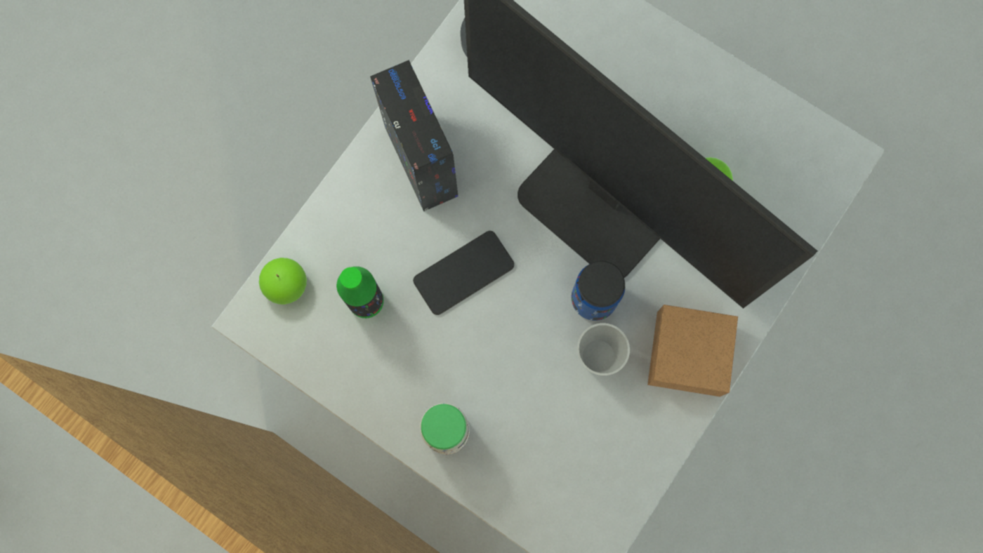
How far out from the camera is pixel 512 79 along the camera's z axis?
142.6 cm

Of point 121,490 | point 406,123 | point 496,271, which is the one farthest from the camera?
point 121,490

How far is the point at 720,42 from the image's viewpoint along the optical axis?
2.610 metres

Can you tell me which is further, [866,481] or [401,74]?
[866,481]

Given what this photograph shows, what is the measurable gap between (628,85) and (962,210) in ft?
4.238

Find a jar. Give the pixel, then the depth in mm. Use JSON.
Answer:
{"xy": [444, 428], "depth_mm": 1419}

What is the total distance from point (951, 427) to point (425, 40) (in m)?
1.597

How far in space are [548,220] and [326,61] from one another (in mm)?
1226

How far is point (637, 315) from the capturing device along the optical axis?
5.133 ft

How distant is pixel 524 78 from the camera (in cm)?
138.4

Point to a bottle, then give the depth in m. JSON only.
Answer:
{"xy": [360, 292], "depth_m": 1.429}

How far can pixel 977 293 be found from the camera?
2.470 m

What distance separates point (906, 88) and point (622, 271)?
140.5 centimetres

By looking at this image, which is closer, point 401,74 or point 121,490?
point 401,74

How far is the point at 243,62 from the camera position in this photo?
102.40 inches

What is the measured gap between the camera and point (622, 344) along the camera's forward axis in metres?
1.500

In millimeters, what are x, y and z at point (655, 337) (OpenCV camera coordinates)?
(248, 93, 1536)

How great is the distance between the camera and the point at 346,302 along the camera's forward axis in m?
1.449

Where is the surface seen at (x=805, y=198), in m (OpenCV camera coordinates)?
(0.495, -0.122, 1.604)
